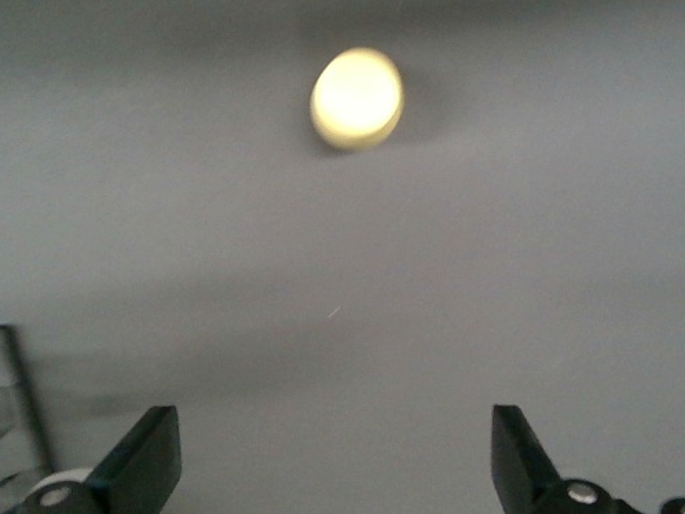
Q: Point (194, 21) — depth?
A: 437 mm
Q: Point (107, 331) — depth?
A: 497 mm
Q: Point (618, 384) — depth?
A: 505 mm
